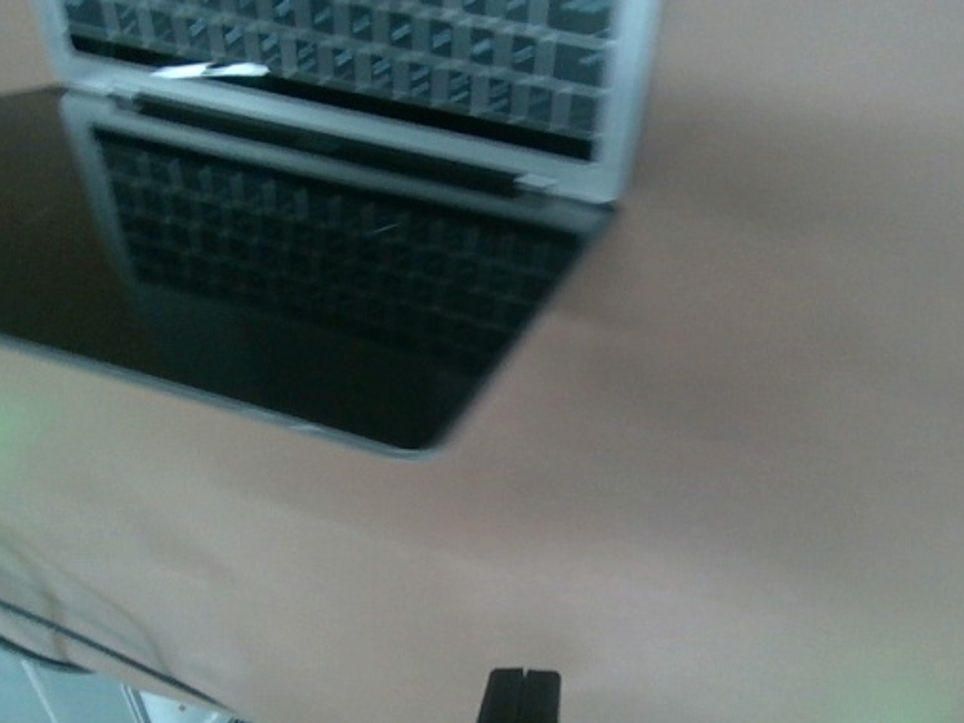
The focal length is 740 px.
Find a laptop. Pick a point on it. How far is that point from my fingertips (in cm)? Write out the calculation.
Where the fingertips would meet: at (528, 716), depth ≈ 16.4 cm
Laptop: at (347, 187), depth ≈ 32.5 cm
Ahead = object depth - fingertip depth = 32.5 - 16.4 = 16.1 cm
Right of the fingertips ≈ -9.1 cm
Down from the fingertips ≈ -17.6 cm
Straight-line distance = √(ahead² + right² + down²) = √(16.1² + (-9.1)² + (-17.6)²) = 25.5 cm
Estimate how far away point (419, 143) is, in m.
0.341
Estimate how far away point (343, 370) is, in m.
0.207
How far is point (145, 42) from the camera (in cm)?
35.0
